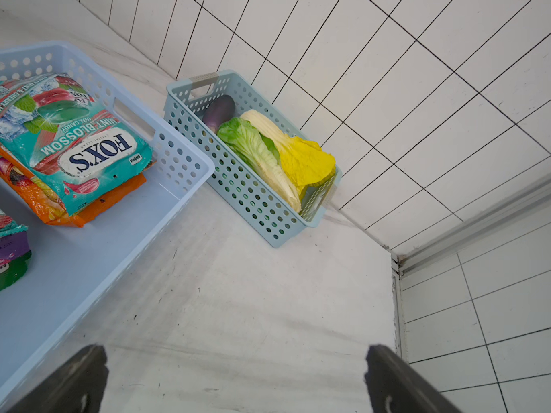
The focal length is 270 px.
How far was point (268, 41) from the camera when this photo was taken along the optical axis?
0.515m

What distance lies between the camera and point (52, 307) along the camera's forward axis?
0.226m

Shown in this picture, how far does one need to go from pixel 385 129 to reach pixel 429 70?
105mm

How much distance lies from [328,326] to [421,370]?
0.227 m

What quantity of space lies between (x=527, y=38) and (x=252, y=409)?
1.899 ft

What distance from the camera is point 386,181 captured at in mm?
599

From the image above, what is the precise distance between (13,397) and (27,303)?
0.070m

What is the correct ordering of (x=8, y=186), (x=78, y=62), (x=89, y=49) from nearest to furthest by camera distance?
(x=8, y=186) < (x=78, y=62) < (x=89, y=49)

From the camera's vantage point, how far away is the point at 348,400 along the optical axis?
372 millimetres

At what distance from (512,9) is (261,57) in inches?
14.43

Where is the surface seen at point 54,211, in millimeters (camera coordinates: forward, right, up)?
(256, -236, -5)

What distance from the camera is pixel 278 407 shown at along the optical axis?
0.310 m

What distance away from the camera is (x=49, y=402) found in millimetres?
60

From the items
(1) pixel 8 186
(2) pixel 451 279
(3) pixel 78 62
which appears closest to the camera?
(1) pixel 8 186

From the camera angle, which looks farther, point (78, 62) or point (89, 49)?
point (89, 49)

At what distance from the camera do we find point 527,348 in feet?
1.394

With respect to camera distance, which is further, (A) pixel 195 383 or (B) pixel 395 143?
(B) pixel 395 143

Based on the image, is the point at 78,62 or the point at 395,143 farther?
the point at 395,143

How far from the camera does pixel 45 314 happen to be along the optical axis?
0.721 feet

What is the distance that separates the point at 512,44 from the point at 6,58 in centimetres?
65.8

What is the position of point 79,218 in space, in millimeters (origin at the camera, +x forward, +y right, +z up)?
(272, -220, -12)

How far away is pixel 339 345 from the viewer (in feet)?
1.363

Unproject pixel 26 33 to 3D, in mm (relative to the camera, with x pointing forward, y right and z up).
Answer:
(389, -413, 268)
